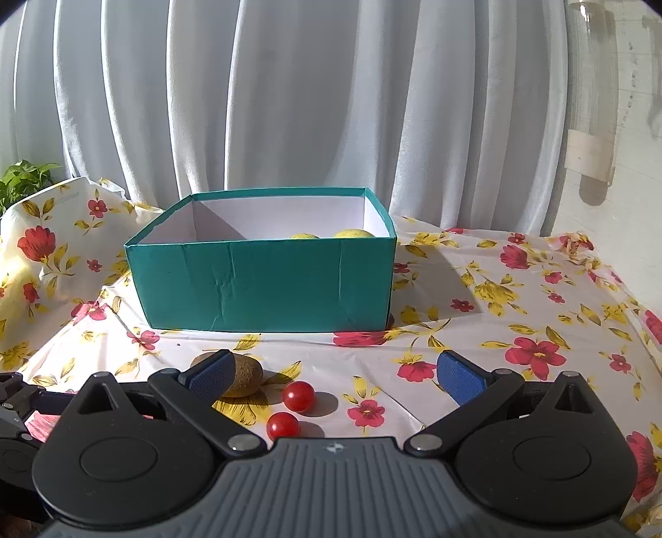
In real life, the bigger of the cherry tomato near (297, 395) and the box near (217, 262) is the box.
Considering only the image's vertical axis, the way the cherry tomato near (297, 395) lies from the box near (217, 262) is down.
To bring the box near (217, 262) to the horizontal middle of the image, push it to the right.
